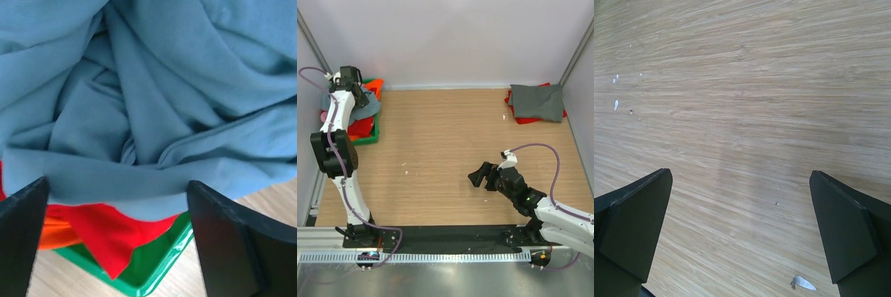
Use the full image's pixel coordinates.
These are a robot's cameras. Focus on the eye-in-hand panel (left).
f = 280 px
### How far would the fingers have to move in a straight line to touch the green crate at (160, 269), in centimeters? Tell me briefly.
Close to 13 cm.

### Looking at the gripper, is the crumpled dusty blue-grey t-shirt at (146, 86) off to its left or its right? Tell me briefly.
Right.

### How much reach is still needed along the approach axis to get level with the crumpled dusty blue-grey t-shirt at (146, 86), in centimeters? Tell me briefly.
About 4 cm.

